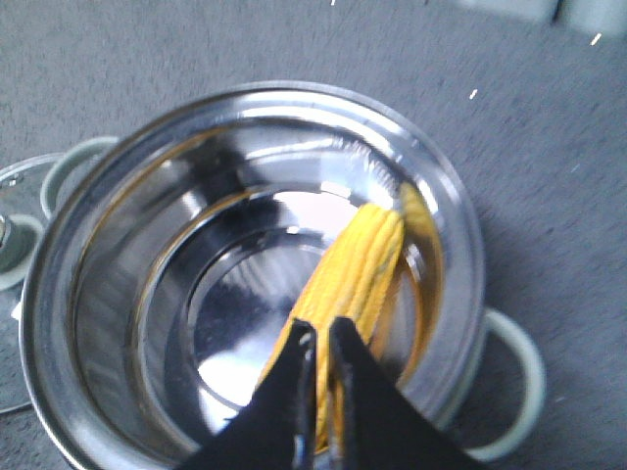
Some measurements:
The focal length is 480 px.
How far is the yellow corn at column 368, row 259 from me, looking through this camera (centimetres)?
Estimated at 28.3 cm.
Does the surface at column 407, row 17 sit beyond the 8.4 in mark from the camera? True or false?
True.
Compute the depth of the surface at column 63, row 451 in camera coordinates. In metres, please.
Roughly 0.213 m.
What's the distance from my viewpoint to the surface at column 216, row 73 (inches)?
Depth: 20.3 in.
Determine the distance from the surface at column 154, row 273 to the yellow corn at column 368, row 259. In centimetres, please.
Close to 15.4 cm.
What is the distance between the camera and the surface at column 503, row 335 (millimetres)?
The depth is 227 mm.
